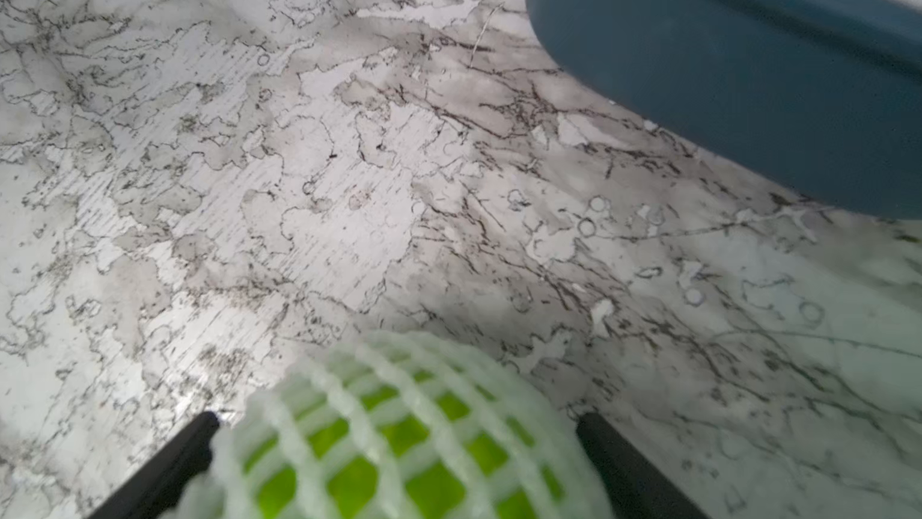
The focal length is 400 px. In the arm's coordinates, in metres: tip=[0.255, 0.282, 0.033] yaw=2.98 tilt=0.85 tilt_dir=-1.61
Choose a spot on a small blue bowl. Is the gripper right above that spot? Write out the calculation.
Small blue bowl: pixel (823, 83)
Where the gripper would land: (419, 430)
Error right in the picture ≈ 0.090 m
Error up in the picture ≈ 0.066 m
Picture right, in the arm's axes = (cos(yaw), sin(yaw)) = (cos(2.98), sin(2.98)) = (-0.987, 0.161)
Picture up, in the arm's axes = (-sin(yaw), cos(yaw)) = (-0.161, -0.987)
Move = error right * picture right + error up * picture up = 0.090 * (-0.987, 0.161) + 0.066 * (-0.161, -0.987) = (-0.099, -0.051) m
Goal = tip + move = (0.255, 0.282) + (-0.099, -0.051) = (0.156, 0.231) m
Distance to move = sqrt((-0.099)^2 + (-0.051)^2) = 0.111 m
Lined up (within 0.02 m)? 0.111 >= 0.02, so no
